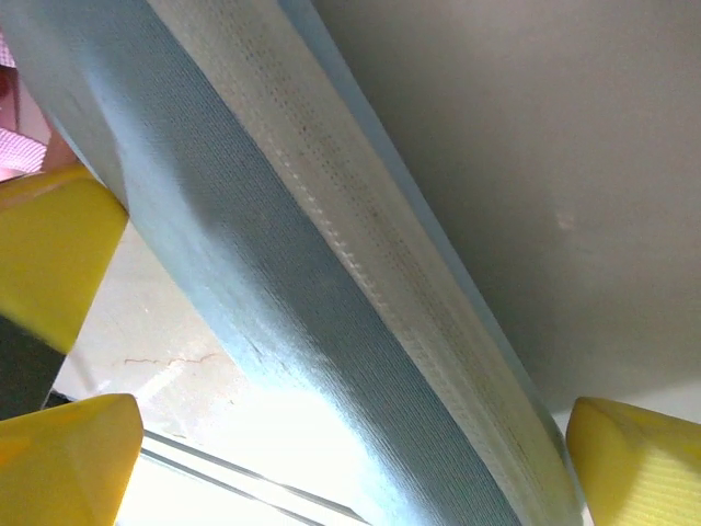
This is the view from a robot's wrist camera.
Estimate depth: the spot at (129, 92). (Unit: cm) Reply in plain English. -> 8.2 centimetres, roughly.
How far is the spot at (421, 504) from where the picture was taken? (Unit: cm) Reply in plain English. -> Approximately 9.3 centimetres.
Which is the more distant of the spot at (172, 377) and the spot at (369, 400)? Reply in plain English. -> I'd go with the spot at (172, 377).
